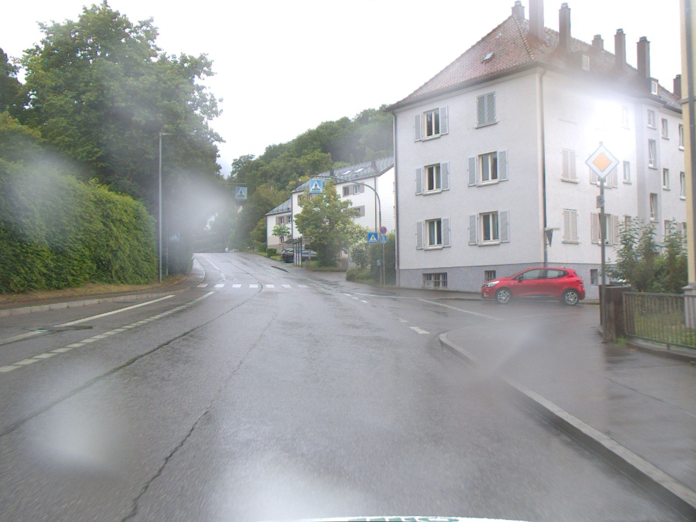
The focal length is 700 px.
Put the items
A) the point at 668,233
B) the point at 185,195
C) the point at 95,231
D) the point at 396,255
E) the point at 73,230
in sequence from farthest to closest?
the point at 185,195 → the point at 396,255 → the point at 95,231 → the point at 73,230 → the point at 668,233

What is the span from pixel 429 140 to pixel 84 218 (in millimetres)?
17701

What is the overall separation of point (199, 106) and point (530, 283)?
74.2 ft

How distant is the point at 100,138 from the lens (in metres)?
40.4

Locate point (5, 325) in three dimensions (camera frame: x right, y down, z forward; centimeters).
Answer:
(-782, 141, 1624)

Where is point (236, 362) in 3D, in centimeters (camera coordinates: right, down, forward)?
(-166, 144, 1059)

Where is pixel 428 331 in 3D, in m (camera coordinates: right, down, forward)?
(1.75, 1.46, 15.20)

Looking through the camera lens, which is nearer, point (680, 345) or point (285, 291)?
point (680, 345)

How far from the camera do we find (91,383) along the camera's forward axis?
28.6 feet

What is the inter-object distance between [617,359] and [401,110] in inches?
1197

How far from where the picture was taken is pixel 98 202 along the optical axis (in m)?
29.5

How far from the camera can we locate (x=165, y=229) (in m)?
43.8

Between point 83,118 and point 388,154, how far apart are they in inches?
668

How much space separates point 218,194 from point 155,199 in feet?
14.1

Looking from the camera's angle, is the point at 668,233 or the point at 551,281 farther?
the point at 551,281

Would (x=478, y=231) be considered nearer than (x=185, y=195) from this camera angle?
Yes

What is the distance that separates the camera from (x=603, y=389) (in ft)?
24.7

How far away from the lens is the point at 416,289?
35.9 meters

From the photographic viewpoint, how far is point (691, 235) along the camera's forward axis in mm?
13852

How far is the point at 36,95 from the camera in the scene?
40.2 meters

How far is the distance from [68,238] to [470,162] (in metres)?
18.9

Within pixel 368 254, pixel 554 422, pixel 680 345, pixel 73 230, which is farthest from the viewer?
pixel 368 254

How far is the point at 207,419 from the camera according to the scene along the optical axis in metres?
6.85
